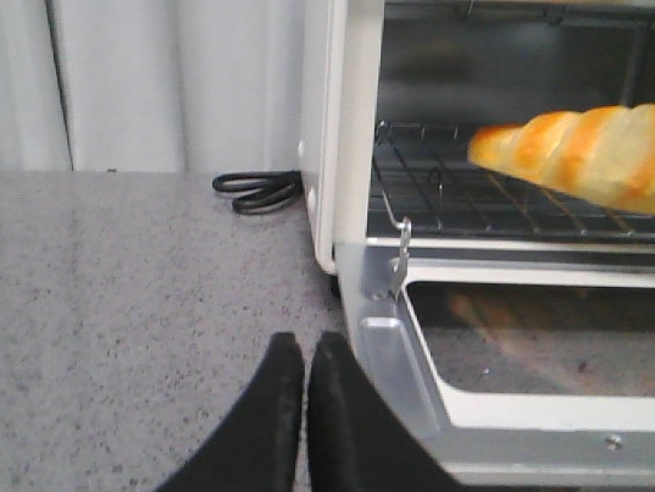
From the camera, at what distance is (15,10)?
51.2 cm

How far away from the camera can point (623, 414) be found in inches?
9.15

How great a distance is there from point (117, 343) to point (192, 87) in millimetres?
327

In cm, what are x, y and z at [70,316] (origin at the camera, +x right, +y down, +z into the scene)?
(-14.5, 4.0, 34.0)

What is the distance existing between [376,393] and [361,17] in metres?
0.24

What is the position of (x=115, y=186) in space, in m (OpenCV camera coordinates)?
(-0.195, -0.055, 0.547)

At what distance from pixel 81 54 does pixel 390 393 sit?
1.496 feet

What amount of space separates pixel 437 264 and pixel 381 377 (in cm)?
10.5

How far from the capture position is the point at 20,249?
1.375 ft

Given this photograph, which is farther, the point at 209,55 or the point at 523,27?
the point at 209,55

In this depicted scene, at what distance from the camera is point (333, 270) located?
1.109 ft

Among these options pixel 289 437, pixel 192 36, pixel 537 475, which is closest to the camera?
pixel 289 437

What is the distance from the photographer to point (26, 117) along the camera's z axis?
0.56m

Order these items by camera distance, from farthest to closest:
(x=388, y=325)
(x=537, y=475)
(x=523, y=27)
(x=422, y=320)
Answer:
1. (x=523, y=27)
2. (x=422, y=320)
3. (x=388, y=325)
4. (x=537, y=475)

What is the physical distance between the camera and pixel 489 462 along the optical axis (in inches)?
8.04

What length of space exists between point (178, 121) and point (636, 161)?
0.42 m

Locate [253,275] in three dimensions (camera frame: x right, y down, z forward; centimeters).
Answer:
(-4.9, 1.9, 39.8)

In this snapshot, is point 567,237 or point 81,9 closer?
point 567,237

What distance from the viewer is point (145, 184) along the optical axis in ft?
1.82

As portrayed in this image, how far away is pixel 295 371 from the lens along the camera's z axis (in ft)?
0.31

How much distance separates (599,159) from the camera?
1.004 feet

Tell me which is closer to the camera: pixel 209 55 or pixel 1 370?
pixel 1 370

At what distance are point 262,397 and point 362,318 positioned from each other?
0.628ft
